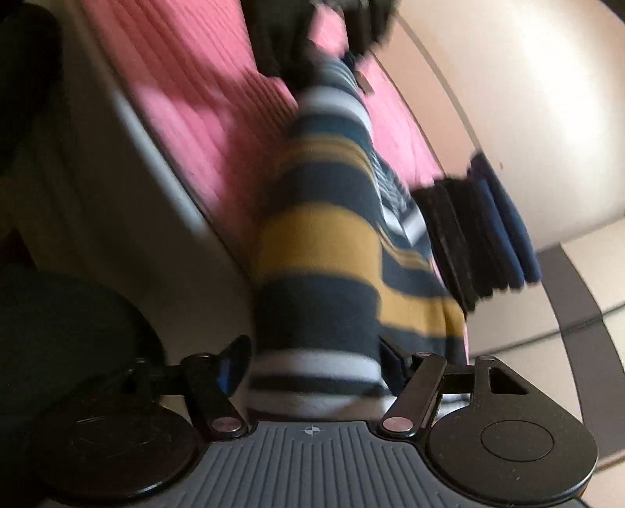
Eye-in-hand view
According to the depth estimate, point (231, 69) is 7.3 in from the camera.
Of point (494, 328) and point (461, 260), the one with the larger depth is point (494, 328).
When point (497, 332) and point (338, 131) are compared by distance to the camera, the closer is point (338, 131).
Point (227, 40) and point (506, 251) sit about 24.2 in from each other.
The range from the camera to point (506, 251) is 20.0 in.
